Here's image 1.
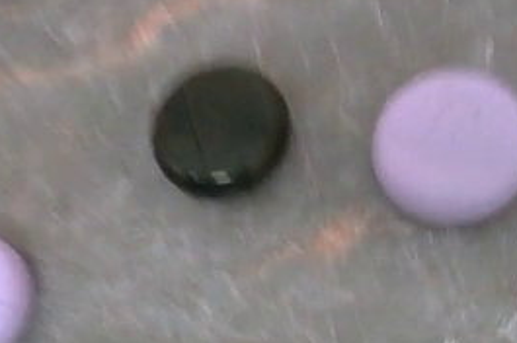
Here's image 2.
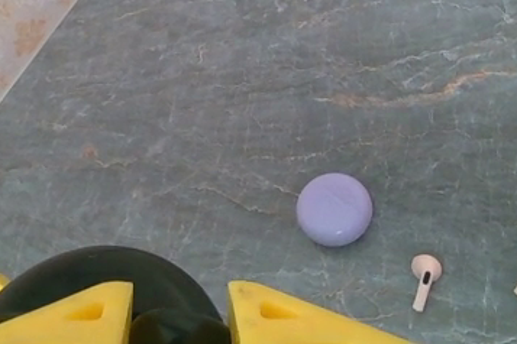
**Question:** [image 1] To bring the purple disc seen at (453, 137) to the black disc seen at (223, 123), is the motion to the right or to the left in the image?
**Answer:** left

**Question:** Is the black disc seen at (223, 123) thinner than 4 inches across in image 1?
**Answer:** Yes

